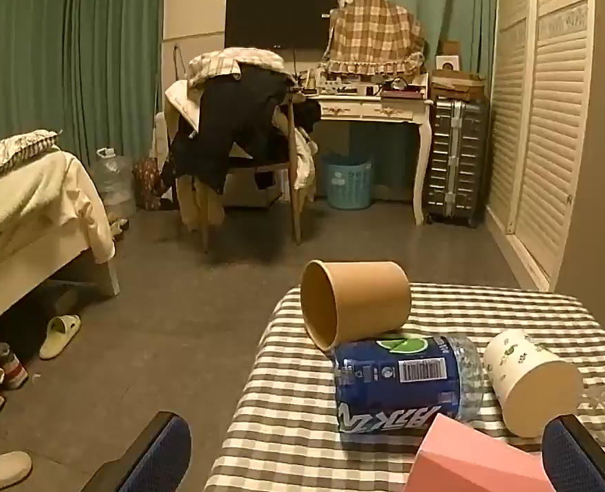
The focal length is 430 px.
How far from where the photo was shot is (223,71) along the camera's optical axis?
1520 mm

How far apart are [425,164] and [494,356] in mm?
2018

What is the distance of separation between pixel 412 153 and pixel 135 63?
7.167ft

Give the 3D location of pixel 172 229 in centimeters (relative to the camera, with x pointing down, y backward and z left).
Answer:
(-10.5, -235.5, 74.2)

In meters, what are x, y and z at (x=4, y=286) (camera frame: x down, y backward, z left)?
(0.088, -1.042, 0.897)

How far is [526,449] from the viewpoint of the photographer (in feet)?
0.871

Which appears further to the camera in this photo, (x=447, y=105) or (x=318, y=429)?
(x=447, y=105)

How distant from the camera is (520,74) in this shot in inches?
68.53

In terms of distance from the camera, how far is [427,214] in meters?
2.365

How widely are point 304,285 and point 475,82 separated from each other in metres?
2.060

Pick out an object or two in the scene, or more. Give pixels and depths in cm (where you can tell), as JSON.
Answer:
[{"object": "pink cup", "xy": [481, 484], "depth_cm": 19.2}, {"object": "white printed cup", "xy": [530, 388], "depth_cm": 26.6}, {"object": "blue-labelled water bottle", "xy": [406, 386]}, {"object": "brown paper cup", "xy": [358, 302], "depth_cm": 38.4}]

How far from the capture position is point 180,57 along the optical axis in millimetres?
2793

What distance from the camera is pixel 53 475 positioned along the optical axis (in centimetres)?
78.4

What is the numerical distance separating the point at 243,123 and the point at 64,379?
3.503 ft

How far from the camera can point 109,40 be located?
2886 mm

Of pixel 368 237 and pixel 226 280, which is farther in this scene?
pixel 368 237

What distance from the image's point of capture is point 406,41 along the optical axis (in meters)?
2.285

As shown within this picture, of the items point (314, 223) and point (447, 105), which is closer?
point (447, 105)
